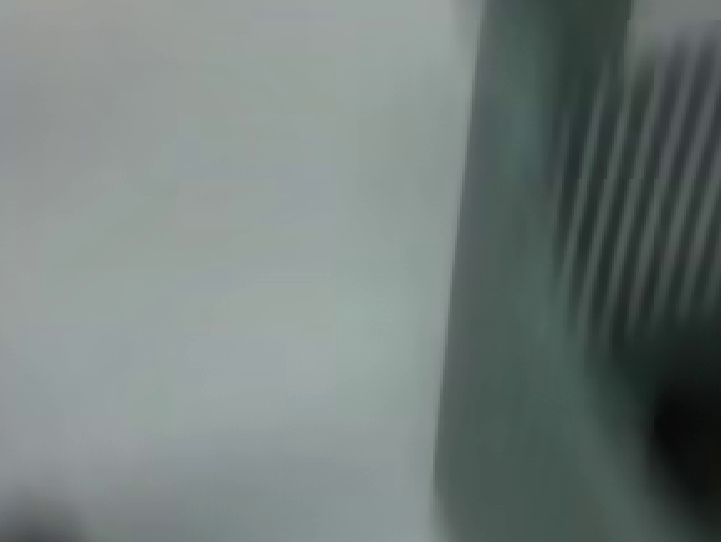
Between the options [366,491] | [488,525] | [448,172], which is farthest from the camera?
[448,172]

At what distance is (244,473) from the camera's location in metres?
0.502

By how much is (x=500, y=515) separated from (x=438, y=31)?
11.48 inches

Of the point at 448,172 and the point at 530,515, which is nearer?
the point at 530,515

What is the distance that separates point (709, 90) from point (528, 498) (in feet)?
0.501

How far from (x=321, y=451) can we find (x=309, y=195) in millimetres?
116

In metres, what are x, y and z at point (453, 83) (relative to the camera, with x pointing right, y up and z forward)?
(0.039, 0.078, 0.624)

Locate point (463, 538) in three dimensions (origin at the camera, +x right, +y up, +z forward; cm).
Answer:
(3.1, -8.0, 45.0)

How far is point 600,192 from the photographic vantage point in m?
0.470

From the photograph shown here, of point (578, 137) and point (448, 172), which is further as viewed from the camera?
point (448, 172)

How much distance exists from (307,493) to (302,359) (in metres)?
0.055

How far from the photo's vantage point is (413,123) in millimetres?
609

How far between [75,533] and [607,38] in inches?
8.97

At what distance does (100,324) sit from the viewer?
0.538 metres

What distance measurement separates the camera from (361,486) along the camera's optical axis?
50.1cm

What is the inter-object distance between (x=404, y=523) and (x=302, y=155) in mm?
168

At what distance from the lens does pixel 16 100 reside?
1.986 ft

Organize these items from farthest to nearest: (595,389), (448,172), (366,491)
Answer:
(448,172) → (366,491) → (595,389)

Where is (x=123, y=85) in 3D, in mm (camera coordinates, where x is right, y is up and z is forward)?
(-96, 75, 613)

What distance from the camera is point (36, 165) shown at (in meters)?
0.584

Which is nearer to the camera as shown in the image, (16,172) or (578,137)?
(578,137)

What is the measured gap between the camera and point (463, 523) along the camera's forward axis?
447 millimetres

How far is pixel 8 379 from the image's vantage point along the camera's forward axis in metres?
0.521
